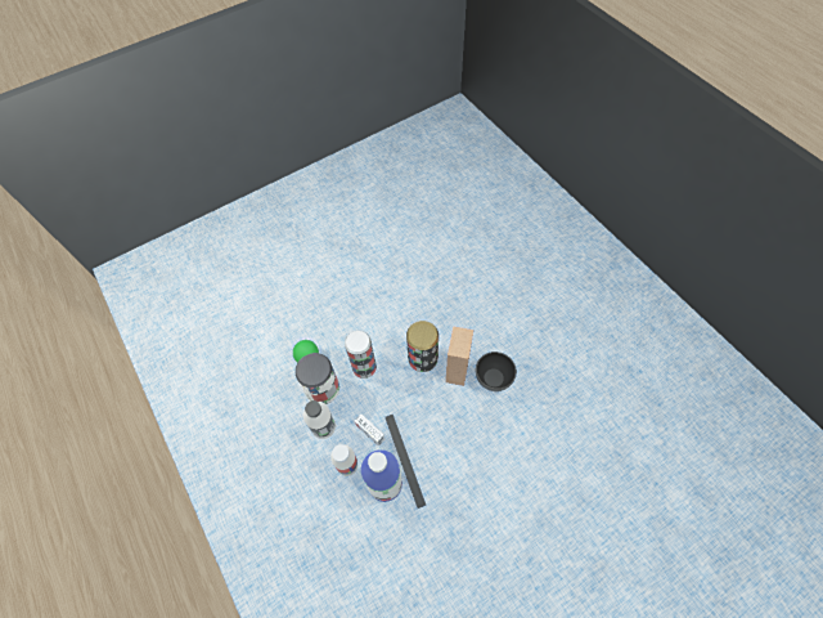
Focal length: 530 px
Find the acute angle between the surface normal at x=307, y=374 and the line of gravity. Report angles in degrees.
0
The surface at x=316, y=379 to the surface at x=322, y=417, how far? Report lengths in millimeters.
75
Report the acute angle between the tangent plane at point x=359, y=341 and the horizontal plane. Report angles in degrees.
1
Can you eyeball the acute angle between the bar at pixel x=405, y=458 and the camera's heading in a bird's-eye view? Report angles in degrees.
18
